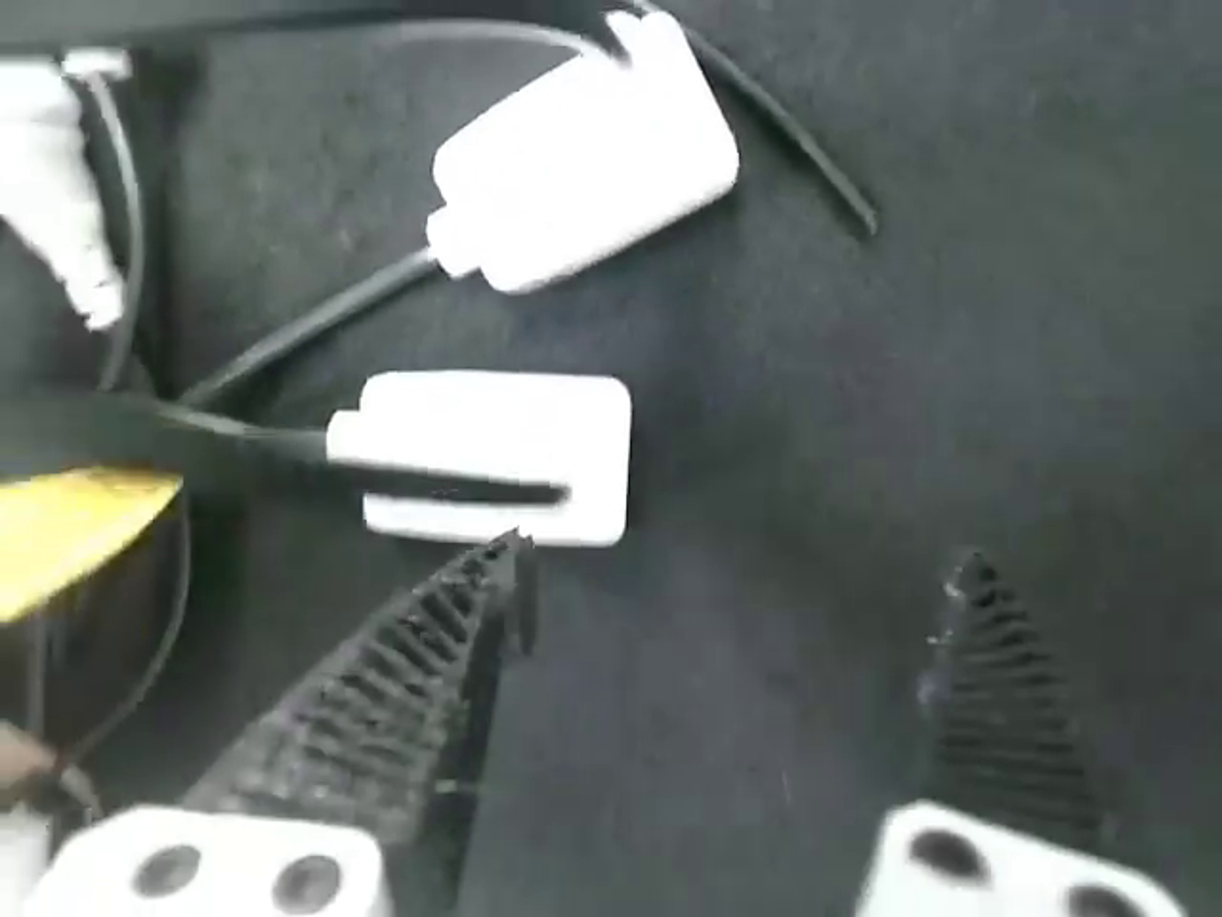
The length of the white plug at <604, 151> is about 5.9 cm.
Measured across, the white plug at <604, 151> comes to 3.3 cm.
